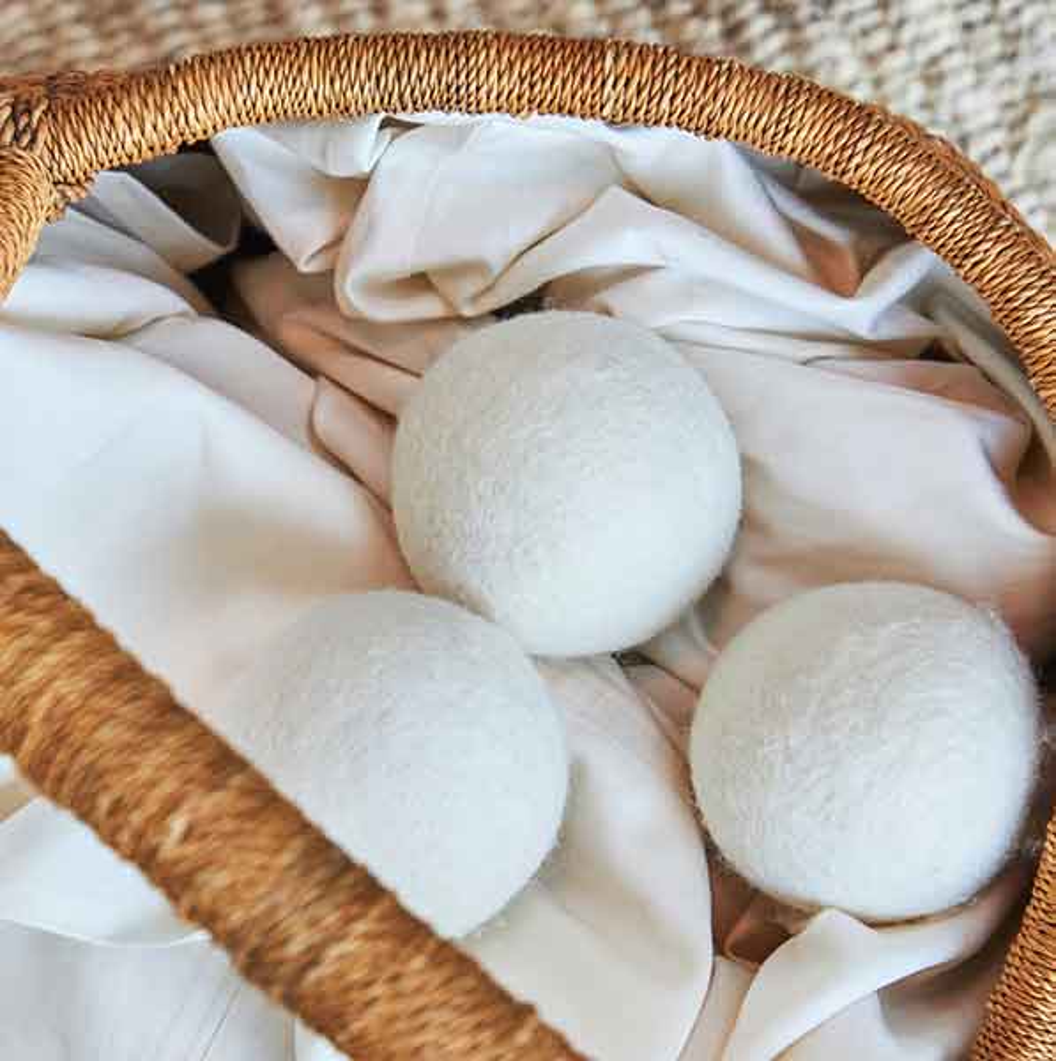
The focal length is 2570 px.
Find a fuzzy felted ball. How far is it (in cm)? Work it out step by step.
Pixel: (413, 748)
Edge pixels: (285, 632), (536, 869)
Size in the image = √((536 - 285)² + (869 - 632)²) = 345 px
True size ≈ 6.9 cm
Distance = focal length · true size / size in the image = 2570 · 6.9 / 345 = 51.4 cm
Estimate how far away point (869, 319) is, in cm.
58.1
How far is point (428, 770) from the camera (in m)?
0.51
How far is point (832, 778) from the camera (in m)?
0.52
